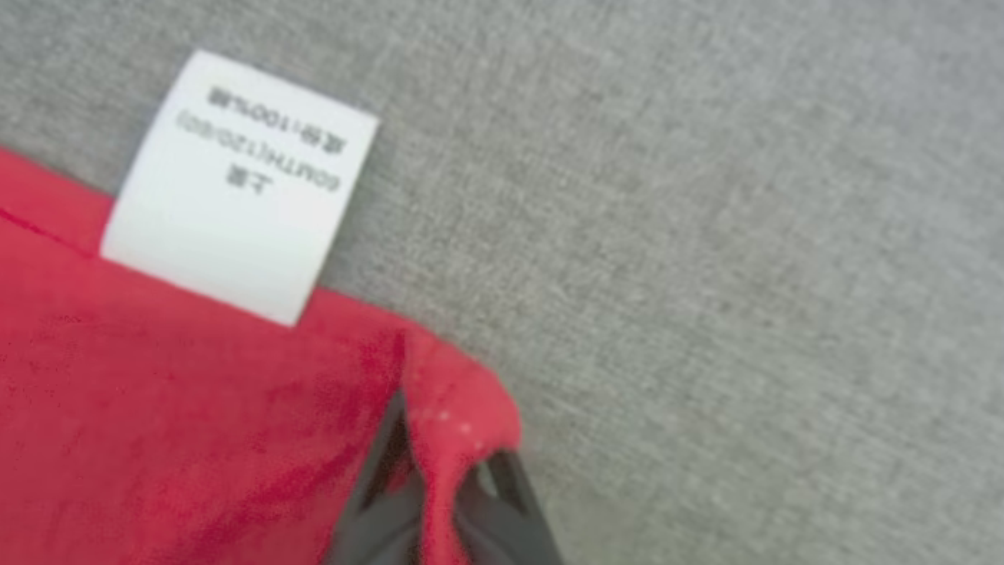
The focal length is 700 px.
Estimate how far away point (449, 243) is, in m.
0.096
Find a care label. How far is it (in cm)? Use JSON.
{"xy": [250, 159], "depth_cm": 9.0}
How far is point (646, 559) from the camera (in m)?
0.101
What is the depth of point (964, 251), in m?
0.109
